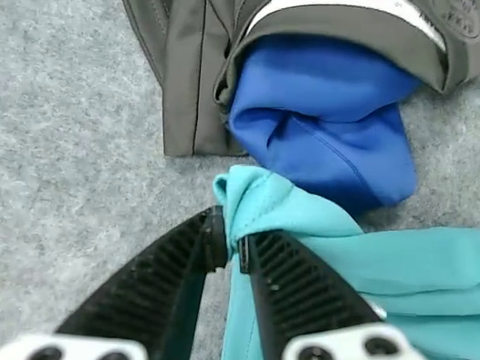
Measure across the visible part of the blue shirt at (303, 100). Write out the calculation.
Physical span ≈ 9.5 cm
Edge pixels: (242, 67), (412, 160)
Span in pixels = √((412 − 242)² + (160 − 67)²) = 194 px
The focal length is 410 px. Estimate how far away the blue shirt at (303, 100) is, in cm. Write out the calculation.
Distance from the camera = focal length × physical span ÷ span in pixels = 410 × 9.5 ÷ 194 = 20.1 cm
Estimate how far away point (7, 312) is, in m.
0.187
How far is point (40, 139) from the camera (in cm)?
20.2
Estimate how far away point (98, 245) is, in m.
0.197
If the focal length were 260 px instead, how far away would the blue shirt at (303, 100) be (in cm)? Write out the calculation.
Distance from the camera = focal length × physical span ÷ span in pixels = 260 × 9.5 ÷ 194 = 12.7 cm
